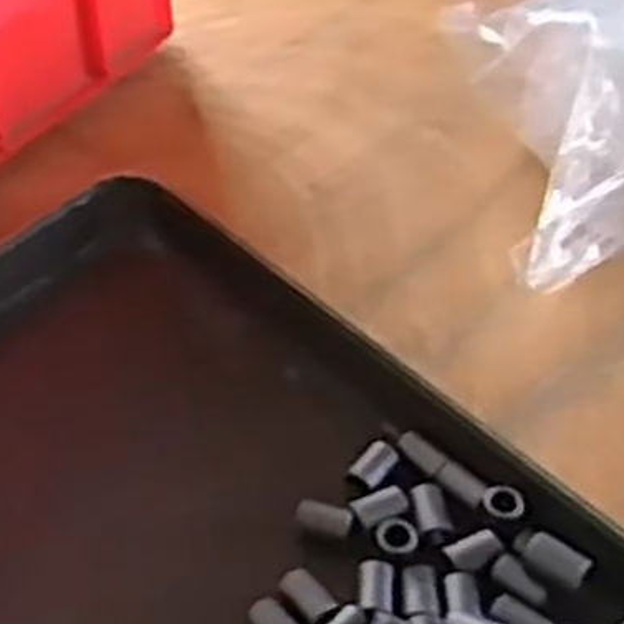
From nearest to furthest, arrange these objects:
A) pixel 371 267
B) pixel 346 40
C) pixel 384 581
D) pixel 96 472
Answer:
1. pixel 384 581
2. pixel 96 472
3. pixel 371 267
4. pixel 346 40

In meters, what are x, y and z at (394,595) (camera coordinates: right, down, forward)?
(0.029, 0.099, 0.441)

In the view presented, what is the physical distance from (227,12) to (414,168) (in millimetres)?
147

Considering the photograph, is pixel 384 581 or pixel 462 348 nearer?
pixel 384 581

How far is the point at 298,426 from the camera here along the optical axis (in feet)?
1.624

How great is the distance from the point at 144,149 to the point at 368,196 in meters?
0.107

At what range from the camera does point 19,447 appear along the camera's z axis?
0.497 metres

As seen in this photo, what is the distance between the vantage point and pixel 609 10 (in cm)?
54.9

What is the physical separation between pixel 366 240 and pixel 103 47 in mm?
164

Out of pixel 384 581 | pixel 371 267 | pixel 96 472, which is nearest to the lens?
pixel 384 581

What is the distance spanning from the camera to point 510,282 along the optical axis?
54.4cm

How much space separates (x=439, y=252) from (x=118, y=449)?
16.8 centimetres

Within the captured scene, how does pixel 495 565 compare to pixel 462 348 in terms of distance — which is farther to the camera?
pixel 462 348

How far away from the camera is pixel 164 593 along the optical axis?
446 mm

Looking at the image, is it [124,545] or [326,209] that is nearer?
[124,545]

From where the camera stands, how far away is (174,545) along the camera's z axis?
0.459 metres

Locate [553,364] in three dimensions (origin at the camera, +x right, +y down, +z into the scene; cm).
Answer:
(9.8, 2.2, 52.8)

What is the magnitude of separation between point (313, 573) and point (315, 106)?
0.266m

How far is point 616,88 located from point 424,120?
0.392ft

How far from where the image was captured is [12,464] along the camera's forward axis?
49.2 centimetres

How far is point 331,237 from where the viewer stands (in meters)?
0.568

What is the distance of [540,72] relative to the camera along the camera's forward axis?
0.555 metres

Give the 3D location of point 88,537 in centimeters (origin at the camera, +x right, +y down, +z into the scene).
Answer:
(-8.4, 8.5, 46.5)
